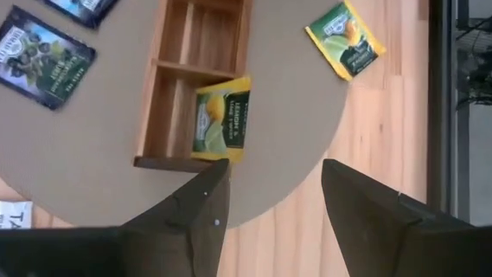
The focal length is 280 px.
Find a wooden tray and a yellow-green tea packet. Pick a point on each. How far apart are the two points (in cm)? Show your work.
Wooden tray: pixel (198, 53), depth ≈ 27.3 cm
Yellow-green tea packet: pixel (223, 99), depth ≈ 23.1 cm
Gap in the image plane ≈ 5.6 cm
Depth gap = 27.3 - 23.1 = 4.2 cm
Straight-line distance = √(gap in the image plane² + depth gap²) = √(5.6² + 4.2²) = 7.0 cm
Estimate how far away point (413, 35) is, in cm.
34.4
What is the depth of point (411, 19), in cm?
34.5
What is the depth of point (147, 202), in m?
0.257
